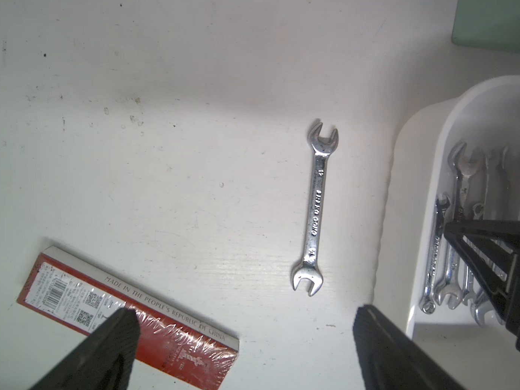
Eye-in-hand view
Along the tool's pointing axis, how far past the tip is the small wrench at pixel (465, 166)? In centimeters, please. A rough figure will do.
15cm

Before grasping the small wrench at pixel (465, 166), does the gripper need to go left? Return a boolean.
False

